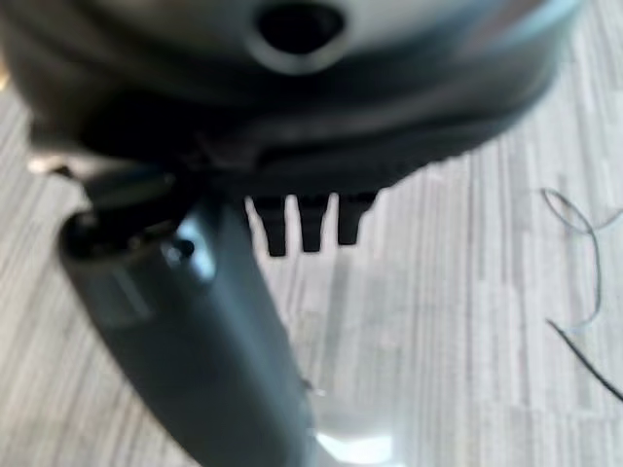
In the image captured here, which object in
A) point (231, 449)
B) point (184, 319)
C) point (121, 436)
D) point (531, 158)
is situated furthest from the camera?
point (531, 158)

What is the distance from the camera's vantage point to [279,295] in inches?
21.18

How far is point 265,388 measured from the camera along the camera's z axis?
0.080 m

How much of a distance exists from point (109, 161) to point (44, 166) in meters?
0.021

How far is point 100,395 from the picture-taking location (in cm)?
48.0

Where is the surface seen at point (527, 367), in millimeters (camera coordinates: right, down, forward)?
(392, 225, 533)

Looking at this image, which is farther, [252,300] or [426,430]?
[426,430]

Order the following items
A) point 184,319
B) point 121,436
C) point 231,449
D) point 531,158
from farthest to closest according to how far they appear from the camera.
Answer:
point 531,158 → point 121,436 → point 231,449 → point 184,319

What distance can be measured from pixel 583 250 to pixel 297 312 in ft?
2.023

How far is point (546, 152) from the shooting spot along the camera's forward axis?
685 mm

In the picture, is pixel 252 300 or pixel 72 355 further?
pixel 72 355

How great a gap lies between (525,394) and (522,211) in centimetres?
36.5

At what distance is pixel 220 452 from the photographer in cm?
8.4

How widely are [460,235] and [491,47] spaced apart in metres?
0.631

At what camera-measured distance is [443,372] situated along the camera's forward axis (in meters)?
0.517

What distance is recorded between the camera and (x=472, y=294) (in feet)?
1.865

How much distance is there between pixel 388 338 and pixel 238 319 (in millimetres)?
521

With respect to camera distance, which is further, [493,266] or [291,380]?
[493,266]

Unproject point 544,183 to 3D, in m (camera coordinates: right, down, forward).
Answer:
(0.526, -0.135, 0.662)

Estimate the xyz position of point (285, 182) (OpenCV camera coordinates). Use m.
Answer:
(-0.006, -0.013, 0.065)

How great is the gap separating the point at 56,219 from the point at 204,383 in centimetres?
68.7

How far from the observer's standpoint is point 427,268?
0.580m

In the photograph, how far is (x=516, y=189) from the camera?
652mm
